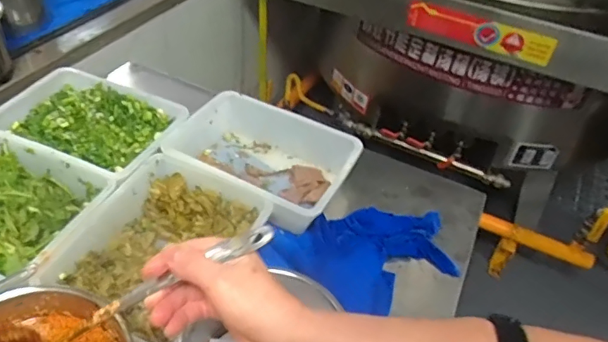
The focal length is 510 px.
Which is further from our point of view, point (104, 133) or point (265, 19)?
point (265, 19)

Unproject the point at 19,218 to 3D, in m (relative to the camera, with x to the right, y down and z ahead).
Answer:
(-0.397, 0.066, 0.681)

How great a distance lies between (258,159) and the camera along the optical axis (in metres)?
0.87

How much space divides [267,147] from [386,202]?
8.94 inches

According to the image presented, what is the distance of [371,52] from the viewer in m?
1.59

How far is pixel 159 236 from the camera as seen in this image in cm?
71.6

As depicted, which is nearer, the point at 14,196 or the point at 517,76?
the point at 14,196

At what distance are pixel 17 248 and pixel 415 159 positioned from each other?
138.1cm

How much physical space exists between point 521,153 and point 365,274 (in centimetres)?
109.5

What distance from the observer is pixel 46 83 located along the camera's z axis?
2.795 ft

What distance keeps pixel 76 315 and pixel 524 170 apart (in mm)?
1544

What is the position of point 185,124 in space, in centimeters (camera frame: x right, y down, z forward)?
(-19.8, -7.8, 83.3)

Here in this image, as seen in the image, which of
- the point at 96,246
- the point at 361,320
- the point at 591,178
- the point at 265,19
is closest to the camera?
the point at 361,320

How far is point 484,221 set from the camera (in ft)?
5.85

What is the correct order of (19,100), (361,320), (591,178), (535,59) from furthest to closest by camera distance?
(591,178), (535,59), (19,100), (361,320)

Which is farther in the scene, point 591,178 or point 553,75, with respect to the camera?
point 591,178

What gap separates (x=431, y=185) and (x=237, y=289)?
0.61 metres

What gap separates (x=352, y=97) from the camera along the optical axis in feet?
5.62

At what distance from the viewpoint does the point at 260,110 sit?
2.913 feet

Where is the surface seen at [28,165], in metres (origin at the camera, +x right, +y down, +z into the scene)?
(-0.413, -0.008, 0.732)

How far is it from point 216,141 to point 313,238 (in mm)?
270

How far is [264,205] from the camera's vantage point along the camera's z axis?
0.72 meters

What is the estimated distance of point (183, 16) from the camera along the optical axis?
4.623ft
